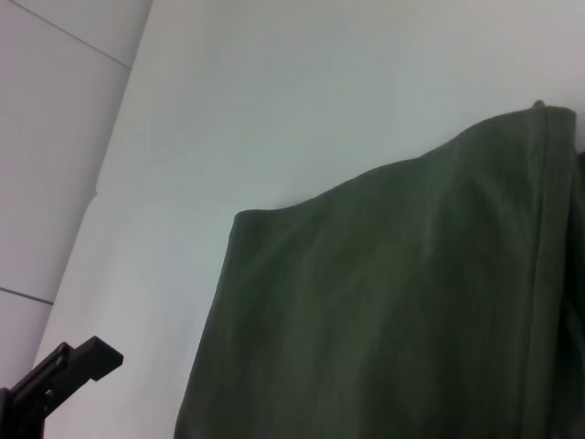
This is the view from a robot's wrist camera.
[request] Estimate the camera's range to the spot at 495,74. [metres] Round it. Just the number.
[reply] 0.29
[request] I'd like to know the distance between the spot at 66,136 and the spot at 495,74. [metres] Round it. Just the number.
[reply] 0.68
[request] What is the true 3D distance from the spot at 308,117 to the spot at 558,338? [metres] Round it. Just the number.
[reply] 0.26
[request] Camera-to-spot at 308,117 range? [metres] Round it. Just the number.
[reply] 0.42
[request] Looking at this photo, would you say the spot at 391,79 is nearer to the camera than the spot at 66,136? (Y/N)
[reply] Y
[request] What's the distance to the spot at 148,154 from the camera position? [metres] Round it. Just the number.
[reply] 0.68
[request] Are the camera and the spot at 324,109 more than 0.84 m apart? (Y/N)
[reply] N
